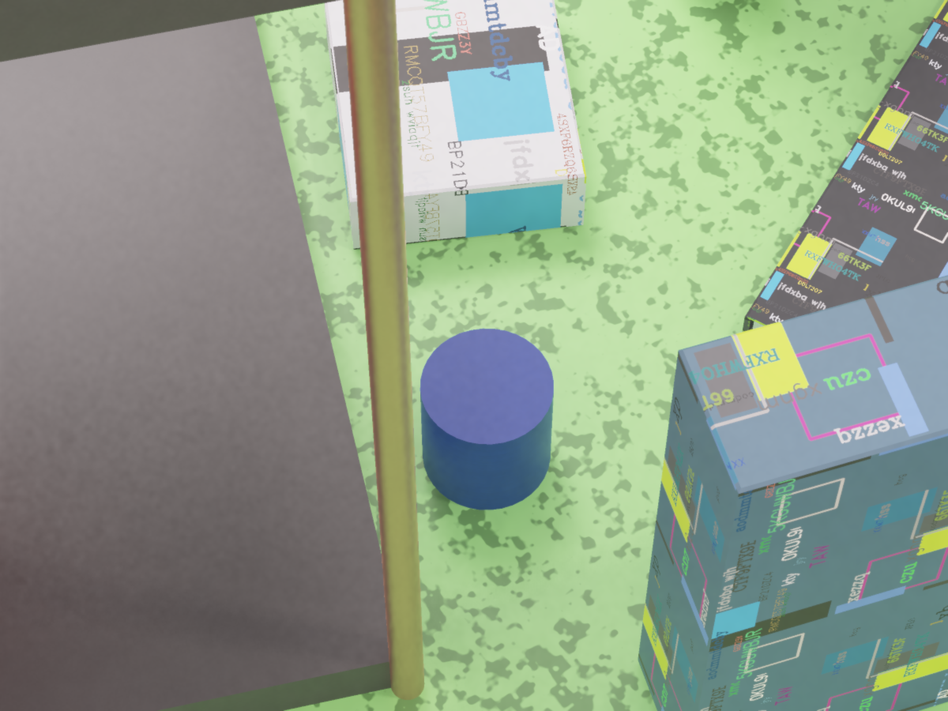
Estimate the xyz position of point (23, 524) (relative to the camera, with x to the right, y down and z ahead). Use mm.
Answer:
(-128, 48, 735)

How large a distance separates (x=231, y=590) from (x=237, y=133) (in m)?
0.157

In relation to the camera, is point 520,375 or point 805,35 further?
point 805,35

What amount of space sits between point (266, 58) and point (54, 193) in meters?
0.091

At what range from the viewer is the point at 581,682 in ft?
2.392

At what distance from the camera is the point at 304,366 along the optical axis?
76.1cm

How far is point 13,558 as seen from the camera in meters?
0.729

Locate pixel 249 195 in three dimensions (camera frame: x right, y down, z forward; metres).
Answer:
(-0.069, -0.049, 0.792)

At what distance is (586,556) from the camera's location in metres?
0.749

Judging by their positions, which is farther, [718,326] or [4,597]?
[718,326]

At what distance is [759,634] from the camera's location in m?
0.640

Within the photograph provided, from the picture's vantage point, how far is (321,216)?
2.658 ft

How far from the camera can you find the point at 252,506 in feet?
2.420

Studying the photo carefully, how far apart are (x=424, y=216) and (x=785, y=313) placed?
11.4cm

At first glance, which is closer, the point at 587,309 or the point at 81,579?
the point at 81,579

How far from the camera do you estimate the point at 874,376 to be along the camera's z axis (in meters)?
0.581

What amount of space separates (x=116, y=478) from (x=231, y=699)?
0.076 m
